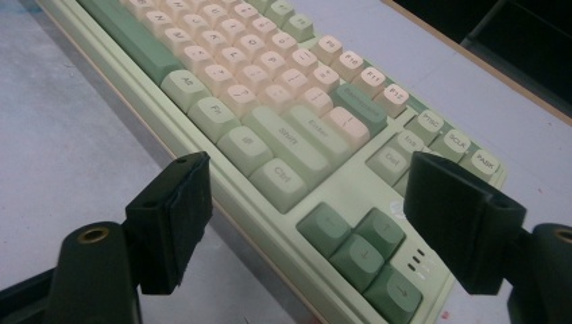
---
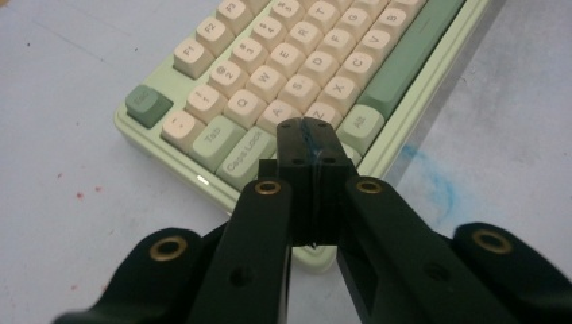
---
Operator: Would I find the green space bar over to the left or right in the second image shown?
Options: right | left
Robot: right
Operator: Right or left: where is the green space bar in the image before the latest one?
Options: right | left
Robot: left
